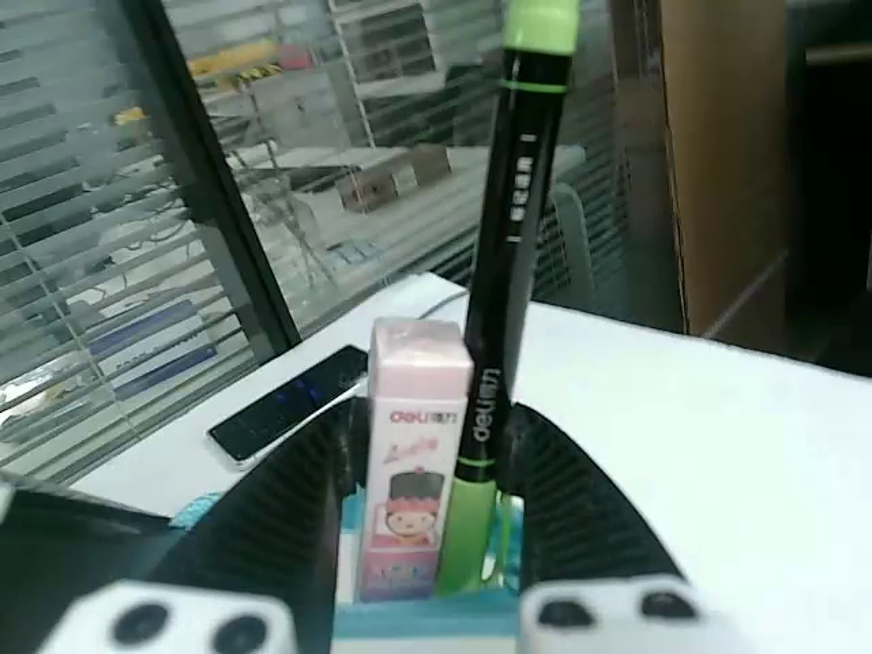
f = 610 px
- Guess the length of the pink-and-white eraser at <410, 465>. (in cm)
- Approx. 6.5 centimeters.
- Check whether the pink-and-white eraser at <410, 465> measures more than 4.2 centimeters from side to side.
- No.
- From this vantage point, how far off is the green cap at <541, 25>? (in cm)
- Approx. 10.2 centimeters.
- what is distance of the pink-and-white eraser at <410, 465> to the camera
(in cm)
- Approx. 13.0 centimeters.
